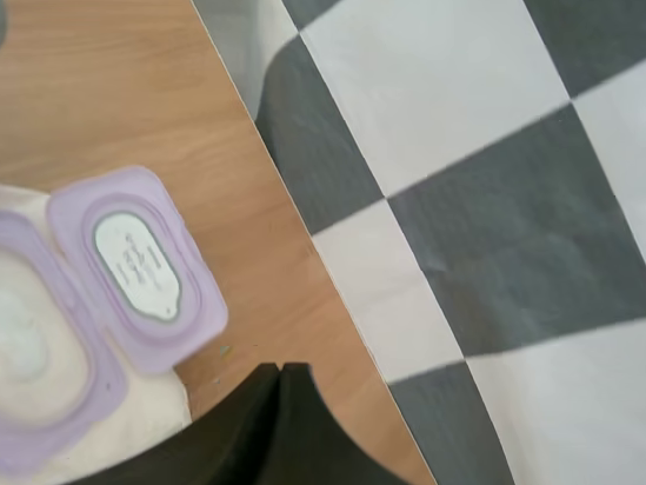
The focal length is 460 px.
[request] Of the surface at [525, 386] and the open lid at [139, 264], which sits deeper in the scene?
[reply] The surface at [525, 386].
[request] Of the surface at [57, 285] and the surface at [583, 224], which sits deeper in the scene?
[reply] The surface at [583, 224].
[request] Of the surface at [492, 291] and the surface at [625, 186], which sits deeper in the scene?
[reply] The surface at [492, 291].
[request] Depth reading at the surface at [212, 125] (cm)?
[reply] 39.4 cm.
